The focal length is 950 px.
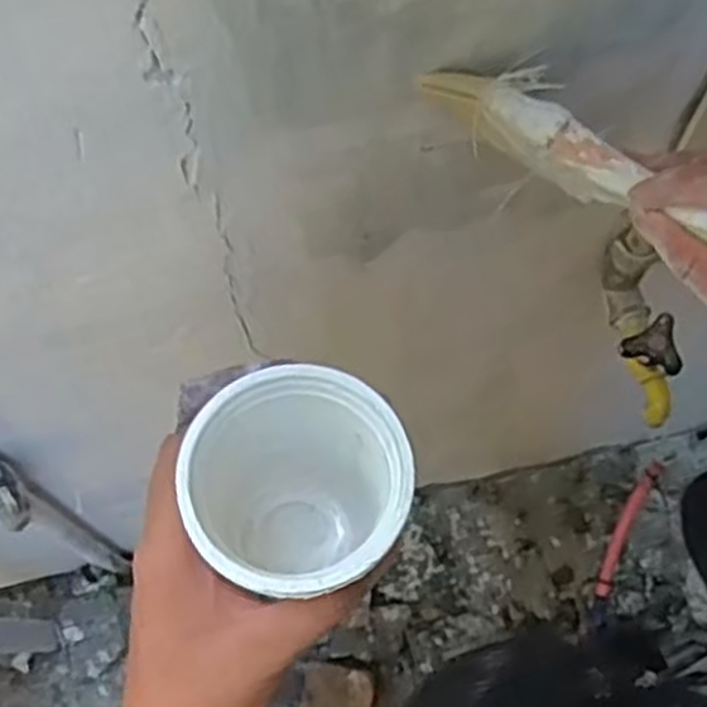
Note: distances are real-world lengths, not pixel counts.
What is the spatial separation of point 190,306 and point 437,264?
0.841 meters

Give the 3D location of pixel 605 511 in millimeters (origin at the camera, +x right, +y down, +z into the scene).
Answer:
(386, 243, 1441)

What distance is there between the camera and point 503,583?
4.582 feet

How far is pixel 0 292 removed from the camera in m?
0.560

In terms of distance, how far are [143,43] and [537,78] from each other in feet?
0.577

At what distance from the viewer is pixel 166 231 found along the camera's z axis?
0.529 metres

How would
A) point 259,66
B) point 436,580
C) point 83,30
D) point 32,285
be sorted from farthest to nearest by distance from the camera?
point 436,580, point 32,285, point 259,66, point 83,30

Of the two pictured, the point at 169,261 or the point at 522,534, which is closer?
the point at 169,261

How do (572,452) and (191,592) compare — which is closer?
(191,592)

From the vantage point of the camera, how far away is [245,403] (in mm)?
376

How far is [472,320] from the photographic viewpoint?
4.812 ft

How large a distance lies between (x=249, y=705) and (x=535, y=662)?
0.185 metres

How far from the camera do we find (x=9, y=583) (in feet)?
4.243

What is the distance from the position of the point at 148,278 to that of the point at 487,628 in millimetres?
969

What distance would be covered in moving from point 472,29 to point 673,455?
3.853 feet

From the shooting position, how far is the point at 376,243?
0.626 m

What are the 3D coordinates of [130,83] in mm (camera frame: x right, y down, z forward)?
(-95, -115, 406)

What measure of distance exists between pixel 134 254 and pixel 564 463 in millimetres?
1072

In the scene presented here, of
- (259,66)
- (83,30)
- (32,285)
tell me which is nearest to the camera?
(83,30)

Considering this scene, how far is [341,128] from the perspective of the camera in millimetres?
492

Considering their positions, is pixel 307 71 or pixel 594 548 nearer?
pixel 307 71

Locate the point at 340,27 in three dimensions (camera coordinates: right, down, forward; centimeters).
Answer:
(-0.6, -14.4, 41.8)

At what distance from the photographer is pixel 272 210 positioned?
1.800ft
